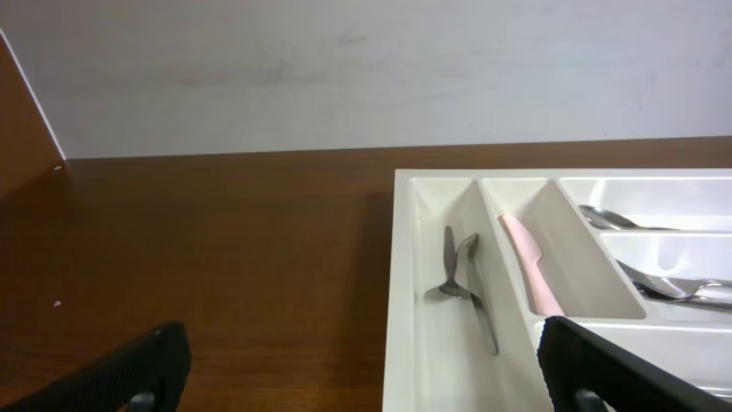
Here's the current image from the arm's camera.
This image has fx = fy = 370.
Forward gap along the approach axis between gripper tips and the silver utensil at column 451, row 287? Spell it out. twenty centimetres
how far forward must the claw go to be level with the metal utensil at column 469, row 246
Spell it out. twenty-five centimetres
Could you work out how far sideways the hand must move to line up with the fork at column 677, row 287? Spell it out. twenty-seven centimetres to the right
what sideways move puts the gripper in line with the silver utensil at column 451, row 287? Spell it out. eight centimetres to the right
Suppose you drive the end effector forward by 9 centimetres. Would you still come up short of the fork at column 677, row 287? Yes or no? yes
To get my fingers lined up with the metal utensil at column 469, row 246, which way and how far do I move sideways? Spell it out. ten centimetres to the right
